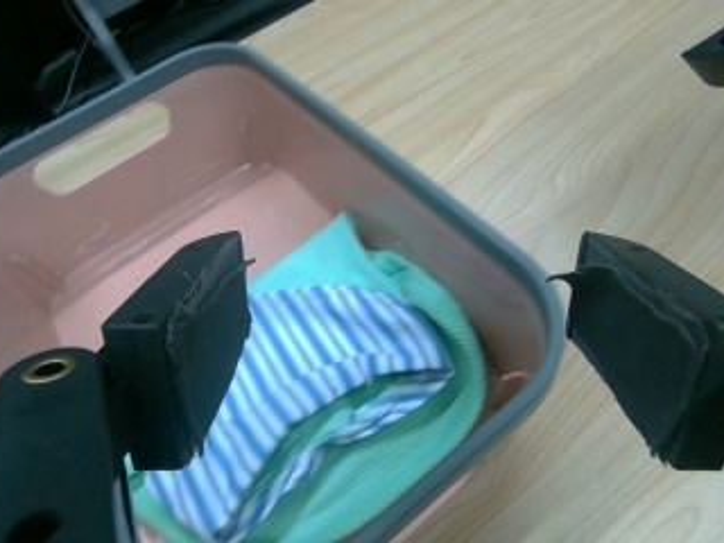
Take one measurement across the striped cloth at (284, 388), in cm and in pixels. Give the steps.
Physical span ≈ 13.8 cm
Edge pixels: (150, 488), (403, 301)
Span in pixels = √((403 − 150)² + (488 − 301)²) = 315 px
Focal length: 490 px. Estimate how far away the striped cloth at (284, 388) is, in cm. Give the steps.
Distance = focal length × physical span ÷ span in pixels = 490 × 13.8 ÷ 315 = 21.5 cm
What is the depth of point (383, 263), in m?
0.256
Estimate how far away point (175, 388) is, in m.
0.072
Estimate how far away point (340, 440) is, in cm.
21.4
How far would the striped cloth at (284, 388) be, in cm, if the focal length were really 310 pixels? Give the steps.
Distance = focal length × physical span ÷ span in pixels = 310 × 13.8 ÷ 315 = 13.6 cm
